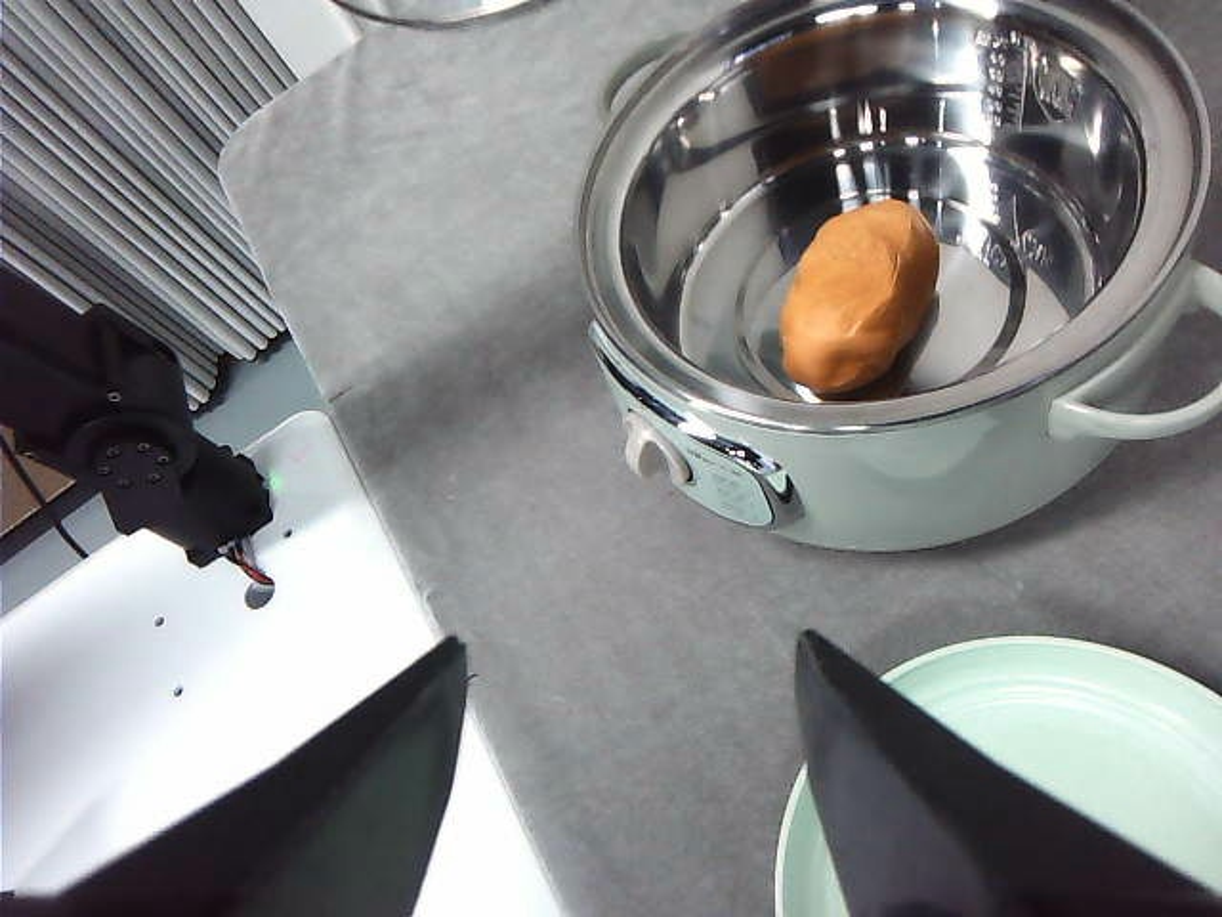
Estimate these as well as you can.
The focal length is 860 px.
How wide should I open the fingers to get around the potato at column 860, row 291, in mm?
60 mm
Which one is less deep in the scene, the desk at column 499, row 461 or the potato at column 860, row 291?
the potato
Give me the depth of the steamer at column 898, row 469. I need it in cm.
31.5 cm
